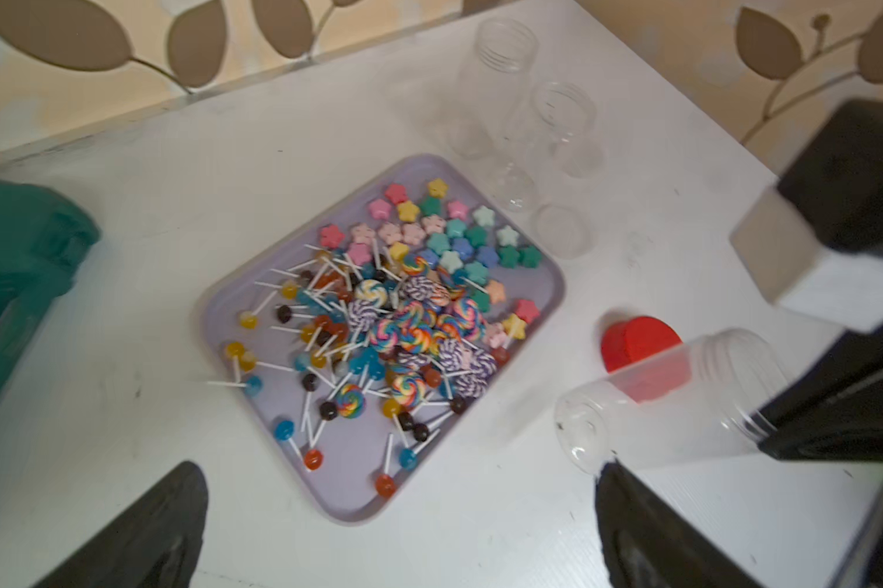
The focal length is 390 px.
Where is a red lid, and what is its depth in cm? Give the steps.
Position in the image: (638, 338)
Edges: (602, 352), (667, 325)
Size in pixels = sqrt((667 - 602)**2 + (352 - 325)**2) = 70 px
Actual size ~ 6.5 cm
Depth = focal length * actual size / size in pixels = 390 * 6.5 / 70 = 36.2 cm
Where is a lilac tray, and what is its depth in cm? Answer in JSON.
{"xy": [351, 444], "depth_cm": 31.6}
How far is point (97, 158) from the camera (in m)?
0.404
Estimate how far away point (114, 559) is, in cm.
6.5
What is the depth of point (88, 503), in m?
0.277
